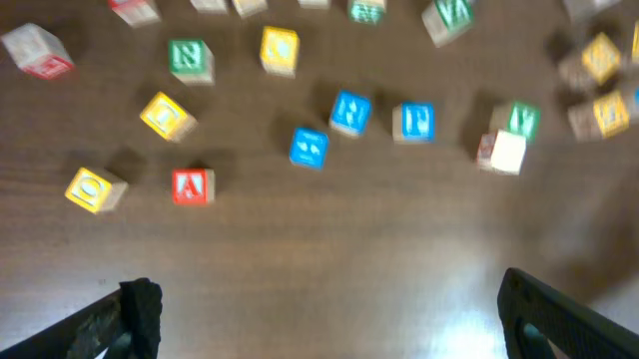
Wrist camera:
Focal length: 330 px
Were the cube at 36,50 dragged directly toward the gripper, would it drift left or right in this view?
right

Printing this photo line by line beginning at the top, would the block at 96,188 start printing later than the cube at 36,50?
yes

If this photo were flipped left to right, which half would the cube at 36,50 appear in, left or right?
right

